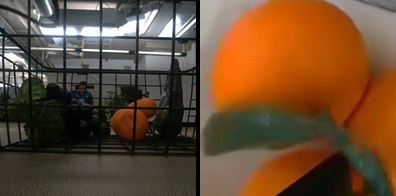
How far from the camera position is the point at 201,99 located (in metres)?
0.152

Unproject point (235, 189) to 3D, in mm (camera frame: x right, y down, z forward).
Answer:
(-22, 34, 159)

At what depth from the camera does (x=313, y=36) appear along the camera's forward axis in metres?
0.116

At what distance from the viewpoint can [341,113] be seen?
122 mm

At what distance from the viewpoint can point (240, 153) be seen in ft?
0.510

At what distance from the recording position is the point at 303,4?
121 mm

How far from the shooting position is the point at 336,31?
11.8cm

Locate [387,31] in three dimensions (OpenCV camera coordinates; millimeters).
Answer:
(30, -22, 136)

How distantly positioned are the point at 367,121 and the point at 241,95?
1.44 inches

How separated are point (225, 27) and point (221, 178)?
2.16 inches

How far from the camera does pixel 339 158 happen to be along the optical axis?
0.325 feet

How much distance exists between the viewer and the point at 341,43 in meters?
0.118

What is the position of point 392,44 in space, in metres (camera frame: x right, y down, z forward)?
(0.032, -0.018, 0.137)

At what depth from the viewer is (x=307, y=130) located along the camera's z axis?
117 mm
